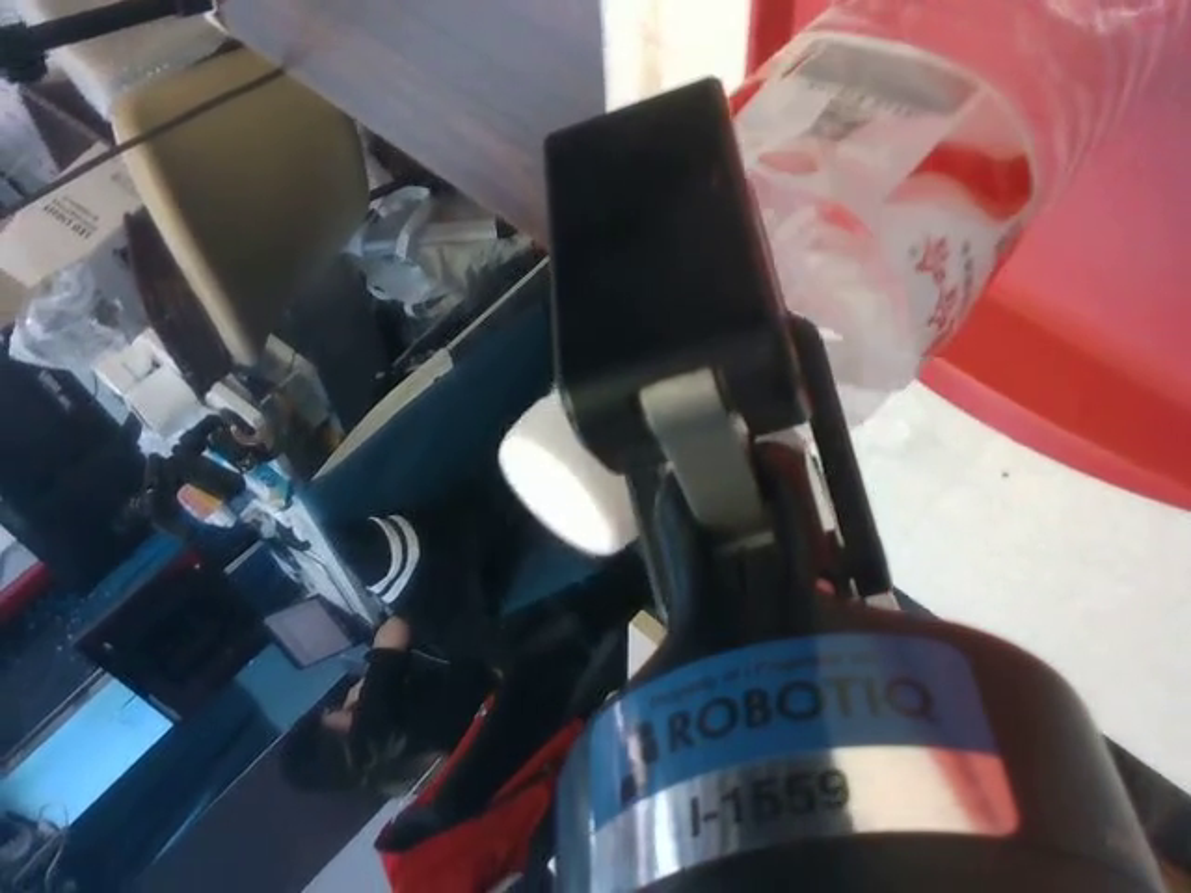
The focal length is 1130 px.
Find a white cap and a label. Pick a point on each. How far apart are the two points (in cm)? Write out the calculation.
White cap: pixel (564, 484), depth ≈ 22.0 cm
Label: pixel (950, 159), depth ≈ 22.8 cm
Difference across the image ≈ 10.1 cm
Depth difference = 22.8 − 22.0 = 0.8 cm
Total distance = √(difference across the image² + depth difference²) = √(10.1² + 0.8²) = 10.1 cm
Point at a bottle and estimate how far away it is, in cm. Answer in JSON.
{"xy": [912, 129], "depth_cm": 22.5}
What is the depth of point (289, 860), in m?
4.339
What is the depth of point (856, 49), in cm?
23.8
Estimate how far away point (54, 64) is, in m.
1.657
